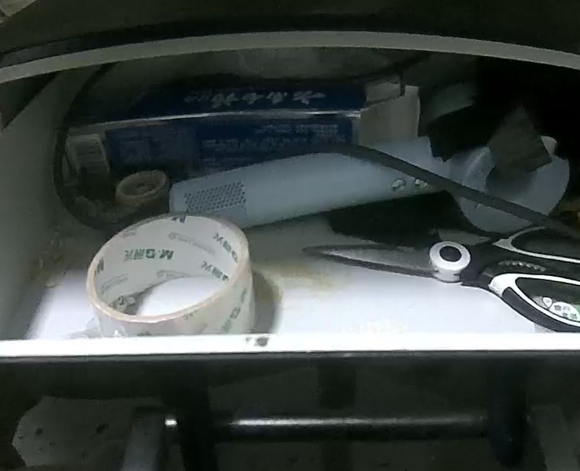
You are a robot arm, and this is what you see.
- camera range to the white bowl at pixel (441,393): White bowl not visible.
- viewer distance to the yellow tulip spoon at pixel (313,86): Not visible.
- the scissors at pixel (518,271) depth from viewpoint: 0.341 m.
